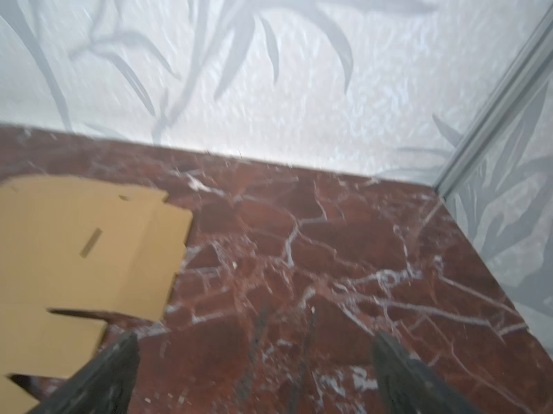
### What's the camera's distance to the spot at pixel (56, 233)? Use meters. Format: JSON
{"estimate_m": 0.273}

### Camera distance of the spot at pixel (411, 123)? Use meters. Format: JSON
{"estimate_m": 0.456}

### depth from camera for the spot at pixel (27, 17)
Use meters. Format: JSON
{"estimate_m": 0.362}

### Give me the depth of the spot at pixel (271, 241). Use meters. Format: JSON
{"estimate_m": 0.322}

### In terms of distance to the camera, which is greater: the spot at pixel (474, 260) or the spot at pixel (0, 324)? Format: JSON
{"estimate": "spot at pixel (474, 260)"}

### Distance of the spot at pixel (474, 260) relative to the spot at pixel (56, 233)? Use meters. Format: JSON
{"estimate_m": 0.567}

